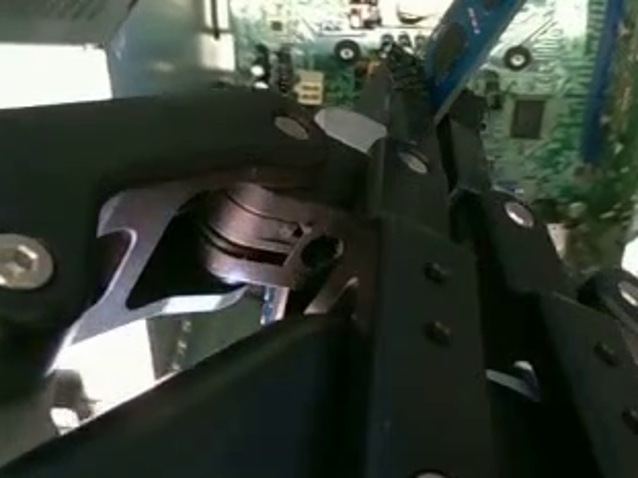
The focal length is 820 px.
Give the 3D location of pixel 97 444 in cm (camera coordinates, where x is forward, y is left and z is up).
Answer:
(6.5, 1.7, -1.6)

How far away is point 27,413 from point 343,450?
2.8 centimetres

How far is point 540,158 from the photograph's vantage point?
0.38 meters

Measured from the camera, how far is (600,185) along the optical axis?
345 mm

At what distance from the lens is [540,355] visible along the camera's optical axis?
3.72 inches

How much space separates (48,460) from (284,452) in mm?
20

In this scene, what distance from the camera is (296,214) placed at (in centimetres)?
11.1

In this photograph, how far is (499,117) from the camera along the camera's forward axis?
364 mm

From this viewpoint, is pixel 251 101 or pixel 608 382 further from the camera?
pixel 251 101

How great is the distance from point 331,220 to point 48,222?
0.04 meters

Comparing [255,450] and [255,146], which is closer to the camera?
[255,450]

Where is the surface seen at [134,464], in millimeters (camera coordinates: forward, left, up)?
(65, 14, -17)

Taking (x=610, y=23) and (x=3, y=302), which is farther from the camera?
(x=610, y=23)

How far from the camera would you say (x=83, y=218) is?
3.20 inches

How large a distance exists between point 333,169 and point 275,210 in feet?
0.05

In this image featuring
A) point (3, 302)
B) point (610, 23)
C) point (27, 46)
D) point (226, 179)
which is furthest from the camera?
point (610, 23)

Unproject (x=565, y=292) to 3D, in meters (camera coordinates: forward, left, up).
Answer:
(0.109, -0.033, -0.007)

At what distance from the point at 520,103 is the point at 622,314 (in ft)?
0.85

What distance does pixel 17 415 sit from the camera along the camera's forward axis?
0.241 feet

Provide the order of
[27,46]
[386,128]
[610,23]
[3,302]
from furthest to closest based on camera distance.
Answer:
1. [610,23]
2. [27,46]
3. [386,128]
4. [3,302]

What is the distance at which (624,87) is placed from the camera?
12.23 inches

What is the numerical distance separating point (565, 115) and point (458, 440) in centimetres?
31.5

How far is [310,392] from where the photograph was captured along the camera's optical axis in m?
0.08
